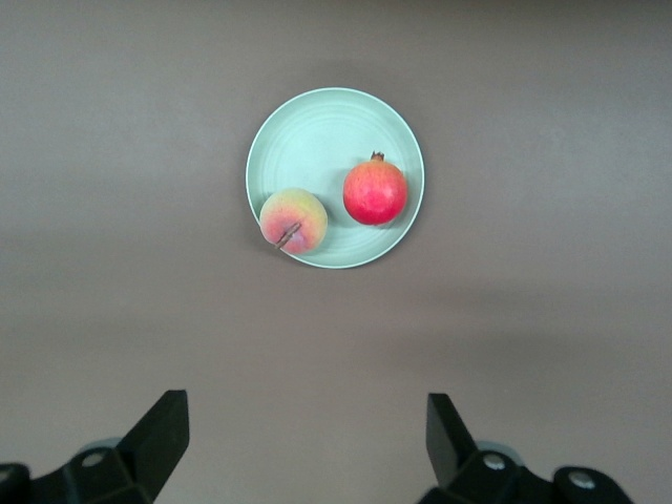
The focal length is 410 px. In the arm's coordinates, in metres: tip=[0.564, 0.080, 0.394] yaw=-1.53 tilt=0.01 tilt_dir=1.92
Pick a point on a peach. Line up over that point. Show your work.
Peach: at (292, 217)
Spot straight below the gripper: (329, 265)
Offset right in the picture ≈ -0.040 m
Offset up in the picture ≈ 0.066 m
Picture right, in the arm's axes = (cos(yaw), sin(yaw)) = (cos(-1.53), sin(-1.53)) = (0.041, -0.999)
Picture up, in the arm's axes = (-sin(yaw), cos(yaw)) = (0.999, 0.041)
Move = offset right × picture right + offset up × picture up = -0.040 × (0.041, -0.999) + 0.066 × (0.999, 0.041) = (0.064, 0.043) m
Target = tip + move = (0.564, 0.080) + (0.064, 0.043) = (0.628, 0.123) m
Distance to move = √(0.064² + 0.043²) = 0.077 m
Lined up before moving (within 0.02 m)? 0.077 ≥ 0.02, so no
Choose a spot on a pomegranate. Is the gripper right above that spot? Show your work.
Pomegranate: at (374, 186)
Spot straight below the gripper: (329, 265)
Offset right in the picture ≈ 0.054 m
Offset up in the picture ≈ 0.100 m
Picture right, in the arm's axes = (cos(yaw), sin(yaw)) = (cos(-1.53), sin(-1.53)) = (0.041, -0.999)
Picture up, in the arm's axes = (-sin(yaw), cos(yaw)) = (0.999, 0.041)
Move = offset right × picture right + offset up × picture up = 0.054 × (0.041, -0.999) + 0.100 × (0.999, 0.041) = (0.102, -0.050) m
Target = tip + move = (0.564, 0.080) + (0.102, -0.050) = (0.666, 0.030) m
Distance to move = √(0.102² + (-0.050)²) = 0.114 m
Lined up (within 0.02 m)? 0.114 ≥ 0.02, so no
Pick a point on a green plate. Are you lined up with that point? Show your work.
Green plate: at (328, 130)
Spot straight below the gripper: (329, 265)
Offset right in the picture ≈ 0.001 m
Offset up in the picture ≈ 0.175 m
Picture right, in the arm's axes = (cos(yaw), sin(yaw)) = (cos(-1.53), sin(-1.53)) = (0.041, -0.999)
Picture up, in the arm's axes = (-sin(yaw), cos(yaw)) = (0.999, 0.041)
Move = offset right × picture right + offset up × picture up = 0.001 × (0.041, -0.999) + 0.175 × (0.999, 0.041) = (0.175, 0.006) m
Target = tip + move = (0.564, 0.080) + (0.175, 0.006) = (0.739, 0.086) m
Distance to move = √(0.175² + 0.006²) = 0.175 m
Lined up (within 0.02 m)? 0.175 ≥ 0.02, so no
